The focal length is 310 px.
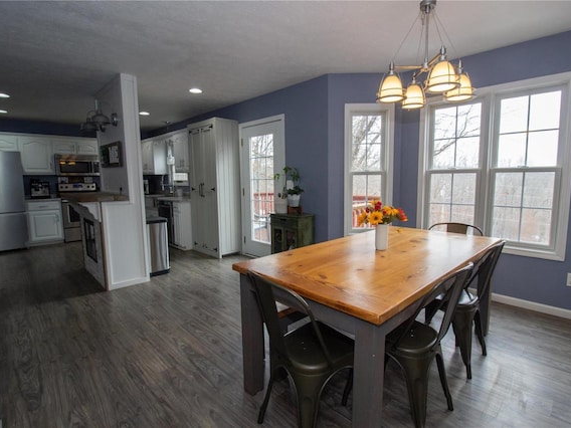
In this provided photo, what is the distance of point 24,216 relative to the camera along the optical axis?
5.70m

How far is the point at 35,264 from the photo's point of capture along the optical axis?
4.77 meters

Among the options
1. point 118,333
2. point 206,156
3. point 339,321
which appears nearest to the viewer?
point 339,321

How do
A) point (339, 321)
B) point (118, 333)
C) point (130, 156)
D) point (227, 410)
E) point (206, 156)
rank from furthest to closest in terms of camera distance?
point (206, 156), point (130, 156), point (118, 333), point (227, 410), point (339, 321)

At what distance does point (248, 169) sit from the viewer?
489cm

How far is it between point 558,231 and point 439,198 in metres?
1.08

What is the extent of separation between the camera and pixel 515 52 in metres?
2.87

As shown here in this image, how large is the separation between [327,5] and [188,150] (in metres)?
3.96

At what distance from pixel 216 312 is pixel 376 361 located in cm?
206

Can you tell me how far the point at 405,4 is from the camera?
2.17 m

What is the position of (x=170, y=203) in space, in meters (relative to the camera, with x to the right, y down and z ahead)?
(-2.16, -0.20, 5.83)

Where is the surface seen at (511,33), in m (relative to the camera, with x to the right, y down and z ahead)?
(1.93, -1.54, 2.64)

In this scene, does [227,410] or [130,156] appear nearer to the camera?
[227,410]

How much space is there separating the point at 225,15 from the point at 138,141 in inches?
78.8

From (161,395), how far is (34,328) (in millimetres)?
1707

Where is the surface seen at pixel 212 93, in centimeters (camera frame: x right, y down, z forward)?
(-104, -171, 443)

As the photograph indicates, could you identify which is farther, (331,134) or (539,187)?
(331,134)

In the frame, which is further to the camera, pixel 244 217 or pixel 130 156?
pixel 244 217

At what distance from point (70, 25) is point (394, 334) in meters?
3.18

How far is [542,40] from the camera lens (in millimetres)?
2713

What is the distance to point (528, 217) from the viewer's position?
296cm

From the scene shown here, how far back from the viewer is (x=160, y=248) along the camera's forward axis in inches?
164

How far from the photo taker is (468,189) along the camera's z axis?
3314 mm
